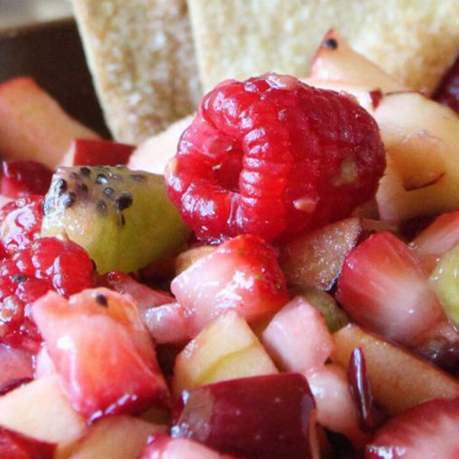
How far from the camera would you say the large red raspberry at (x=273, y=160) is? Depth: 11.6 centimetres.
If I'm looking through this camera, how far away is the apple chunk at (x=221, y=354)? Looks like 10.9 centimetres.
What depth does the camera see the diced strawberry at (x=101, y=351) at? That's 10.4 centimetres.
